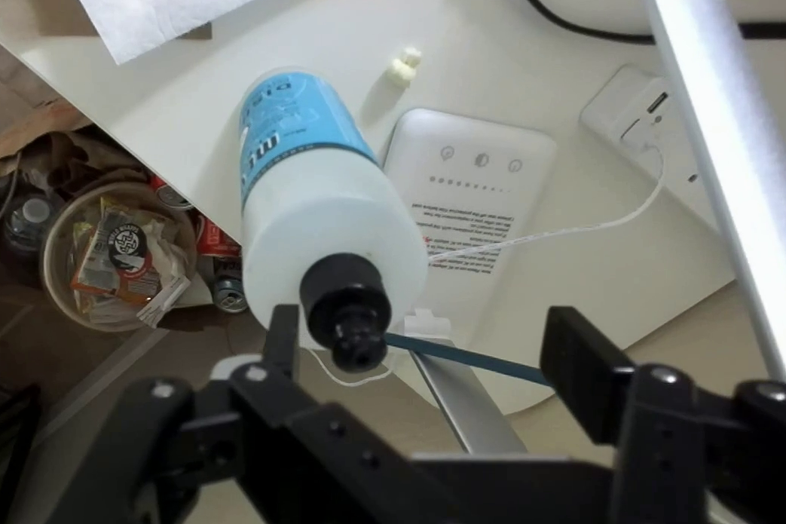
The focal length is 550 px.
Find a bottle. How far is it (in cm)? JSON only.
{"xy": [31, 211], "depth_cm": 66.5}
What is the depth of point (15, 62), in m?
0.96
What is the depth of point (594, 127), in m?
0.34
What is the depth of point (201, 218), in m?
0.77
